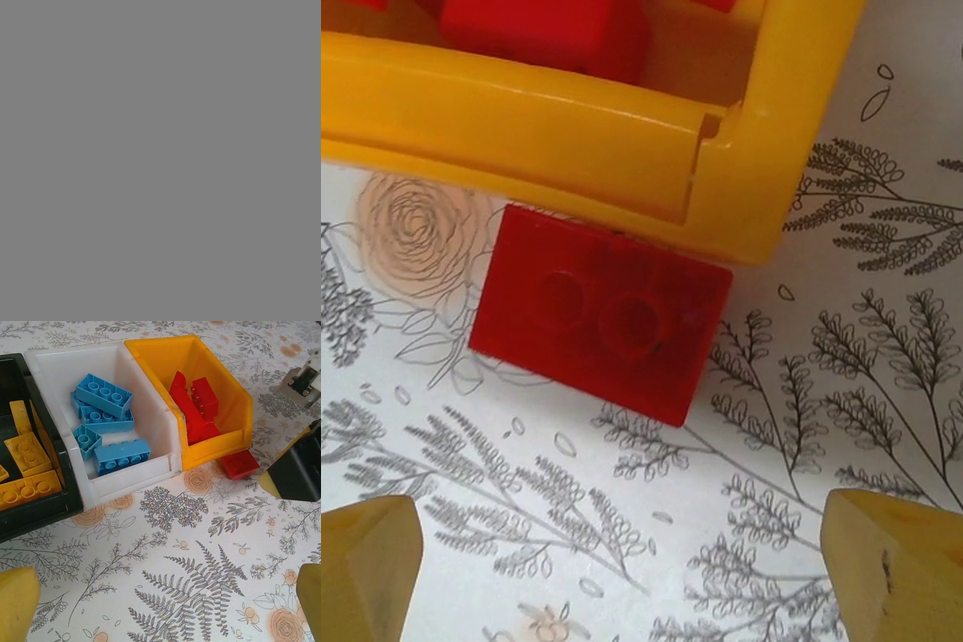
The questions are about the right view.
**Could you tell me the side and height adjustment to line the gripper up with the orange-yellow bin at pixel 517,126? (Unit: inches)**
0.7 left; 2.5 up

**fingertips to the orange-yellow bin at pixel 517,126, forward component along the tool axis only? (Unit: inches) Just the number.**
1.0

